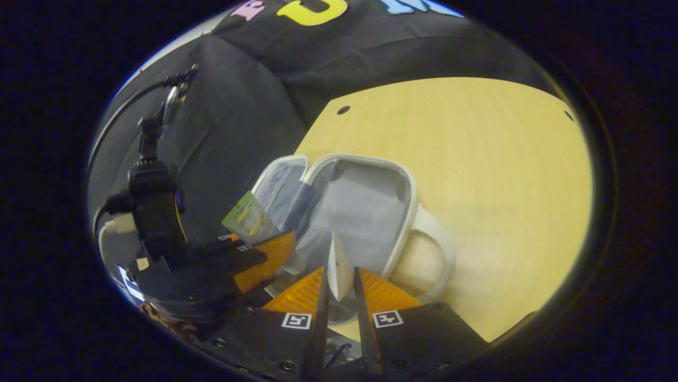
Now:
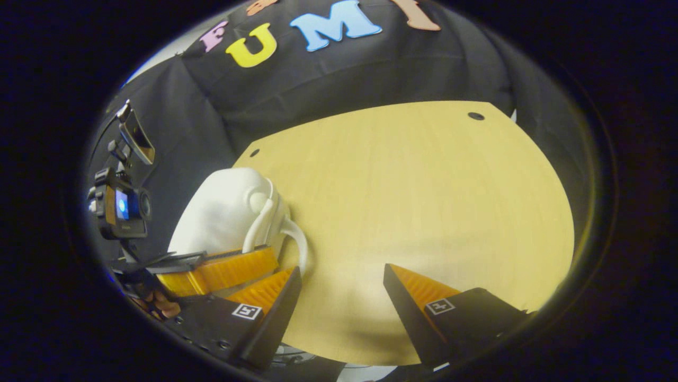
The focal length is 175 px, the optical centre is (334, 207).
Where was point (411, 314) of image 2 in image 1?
on the gripper
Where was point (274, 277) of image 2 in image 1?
moved
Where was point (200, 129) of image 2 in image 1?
[258, 92]
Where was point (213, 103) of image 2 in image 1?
[269, 65]
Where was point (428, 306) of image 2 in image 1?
on the gripper
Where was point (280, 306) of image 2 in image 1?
on the gripper
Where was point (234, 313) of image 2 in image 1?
on the gripper
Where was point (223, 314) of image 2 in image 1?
on the gripper
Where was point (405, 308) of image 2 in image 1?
on the gripper
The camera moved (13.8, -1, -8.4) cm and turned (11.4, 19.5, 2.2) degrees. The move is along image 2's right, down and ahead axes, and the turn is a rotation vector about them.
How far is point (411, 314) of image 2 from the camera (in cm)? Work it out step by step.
Match in image 1: it moves with the camera, so can't triangulate
Depth ≈ 7.7 cm
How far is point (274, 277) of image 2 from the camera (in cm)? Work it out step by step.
Match in image 1: it moved, so can't triangulate
Depth ≈ 11.9 cm
